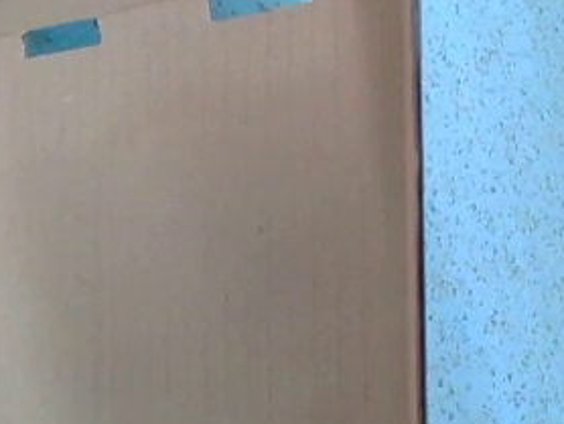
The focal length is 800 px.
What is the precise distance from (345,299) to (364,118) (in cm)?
2.9

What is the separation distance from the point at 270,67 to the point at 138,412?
0.07 meters

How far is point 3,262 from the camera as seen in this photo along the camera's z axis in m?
0.17

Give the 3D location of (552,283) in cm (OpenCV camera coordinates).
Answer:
(13.5, 3.6, 38.2)

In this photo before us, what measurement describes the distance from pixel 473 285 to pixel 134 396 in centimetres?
20.8

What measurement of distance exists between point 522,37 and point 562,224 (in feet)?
0.32

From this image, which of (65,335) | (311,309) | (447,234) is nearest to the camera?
(311,309)

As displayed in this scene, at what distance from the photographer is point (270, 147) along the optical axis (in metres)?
0.14

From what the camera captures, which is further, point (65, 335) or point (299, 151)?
point (65, 335)

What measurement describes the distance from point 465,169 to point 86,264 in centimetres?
20.8

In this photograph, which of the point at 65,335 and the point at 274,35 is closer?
the point at 274,35

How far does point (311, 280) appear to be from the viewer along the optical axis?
0.438 ft

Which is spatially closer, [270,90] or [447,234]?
[270,90]

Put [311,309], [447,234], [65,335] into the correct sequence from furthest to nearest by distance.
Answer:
[447,234] → [65,335] → [311,309]

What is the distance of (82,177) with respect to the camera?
158 millimetres

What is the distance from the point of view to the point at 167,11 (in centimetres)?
14.9

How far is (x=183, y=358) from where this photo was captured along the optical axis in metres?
0.15

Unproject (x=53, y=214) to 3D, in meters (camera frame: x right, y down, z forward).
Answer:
(-0.043, 0.000, 0.162)

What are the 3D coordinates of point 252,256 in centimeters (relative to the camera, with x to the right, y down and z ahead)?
(-0.5, 0.8, 13.9)

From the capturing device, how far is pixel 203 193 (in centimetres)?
14.4

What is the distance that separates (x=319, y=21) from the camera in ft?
0.43

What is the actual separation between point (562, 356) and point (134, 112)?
0.30 metres

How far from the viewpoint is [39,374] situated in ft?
0.54
